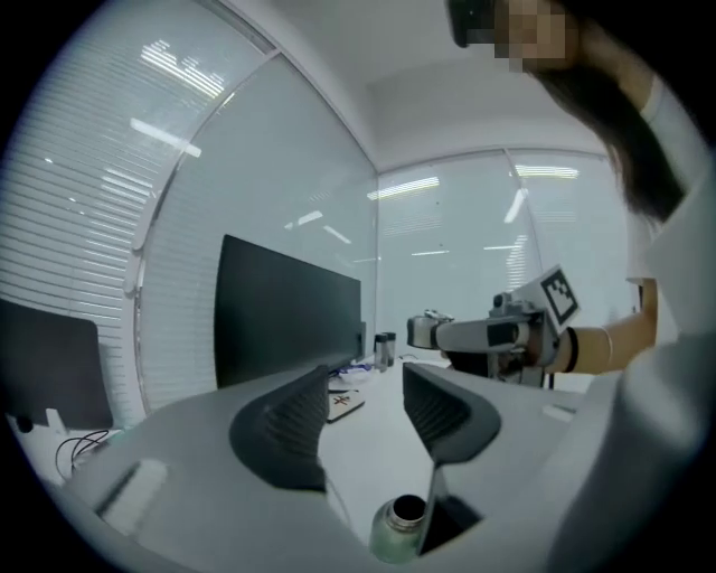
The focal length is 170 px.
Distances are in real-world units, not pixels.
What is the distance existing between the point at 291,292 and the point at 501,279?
118.1 centimetres

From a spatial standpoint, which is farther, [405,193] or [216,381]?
[405,193]

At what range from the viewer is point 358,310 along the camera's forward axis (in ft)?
2.562

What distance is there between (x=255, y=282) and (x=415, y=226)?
1164 millimetres

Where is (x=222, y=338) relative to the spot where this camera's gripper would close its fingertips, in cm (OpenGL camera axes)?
(-27.7, -5.3, -15.7)

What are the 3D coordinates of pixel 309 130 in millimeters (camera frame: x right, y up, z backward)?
(-266, 810, -681)

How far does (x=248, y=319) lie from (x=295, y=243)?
15.86 inches

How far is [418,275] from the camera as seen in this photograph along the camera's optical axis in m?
1.149

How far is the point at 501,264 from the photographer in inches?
35.19

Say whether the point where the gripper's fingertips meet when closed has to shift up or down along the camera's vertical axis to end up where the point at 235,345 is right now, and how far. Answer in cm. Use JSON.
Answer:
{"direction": "down", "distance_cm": 7.3}

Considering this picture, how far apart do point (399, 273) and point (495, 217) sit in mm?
796

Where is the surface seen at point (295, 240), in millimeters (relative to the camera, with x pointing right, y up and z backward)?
(-259, 179, -646)

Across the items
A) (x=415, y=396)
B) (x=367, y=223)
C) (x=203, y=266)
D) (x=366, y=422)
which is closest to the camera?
(x=415, y=396)

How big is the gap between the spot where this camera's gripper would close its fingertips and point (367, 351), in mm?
1091

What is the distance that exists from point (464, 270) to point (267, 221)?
113.0 cm

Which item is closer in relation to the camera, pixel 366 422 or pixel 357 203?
pixel 366 422

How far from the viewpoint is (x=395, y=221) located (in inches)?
50.72

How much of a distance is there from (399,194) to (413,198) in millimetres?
133

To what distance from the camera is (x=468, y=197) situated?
1033mm

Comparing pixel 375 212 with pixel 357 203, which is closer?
pixel 357 203

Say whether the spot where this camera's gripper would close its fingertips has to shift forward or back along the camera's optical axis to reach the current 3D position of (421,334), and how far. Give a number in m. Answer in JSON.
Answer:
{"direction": "forward", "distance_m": 0.047}

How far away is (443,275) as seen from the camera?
1.067 m

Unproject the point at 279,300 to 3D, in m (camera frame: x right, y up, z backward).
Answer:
(-0.205, -0.042, -0.402)

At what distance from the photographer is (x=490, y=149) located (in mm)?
946

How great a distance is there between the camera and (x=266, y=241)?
20.92 inches

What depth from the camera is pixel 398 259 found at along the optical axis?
4.061 ft

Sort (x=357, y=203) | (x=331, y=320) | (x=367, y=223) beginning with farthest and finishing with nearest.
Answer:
(x=367, y=223), (x=357, y=203), (x=331, y=320)
